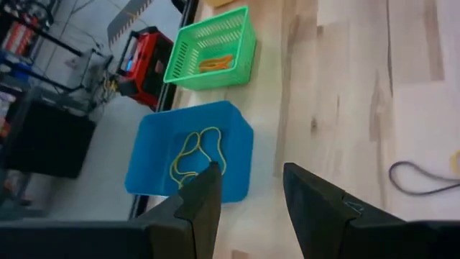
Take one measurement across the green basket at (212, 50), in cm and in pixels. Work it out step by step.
True size ≈ 15.3 cm
Opposite edges: (170, 55), (255, 43)
Apparent size = sqrt((255 - 170)^2 + (55 - 43)^2) = 86 px
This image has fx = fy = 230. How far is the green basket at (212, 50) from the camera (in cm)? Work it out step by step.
Distance = focal length * true size / apparent size = 230 * 15.3 / 86 = 40.9 cm
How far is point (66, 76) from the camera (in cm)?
302.9
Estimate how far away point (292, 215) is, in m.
0.09
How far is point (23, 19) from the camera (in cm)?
230.9
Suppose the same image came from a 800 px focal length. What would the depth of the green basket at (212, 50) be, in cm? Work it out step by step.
Distance = focal length * true size / apparent size = 800 * 15.3 / 86 = 142.3 cm
